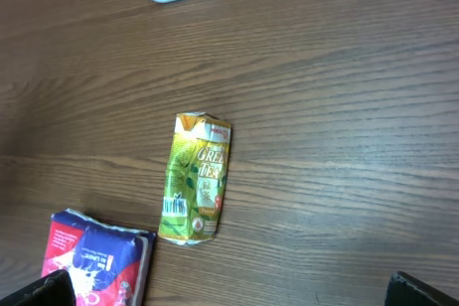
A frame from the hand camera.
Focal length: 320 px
Aligning the TCP with the green packet at (198,158) requires a shift to the left.
Projected onto the approach axis, the distance from the fingertips to the green packet at (198,158) comes to 239 mm.
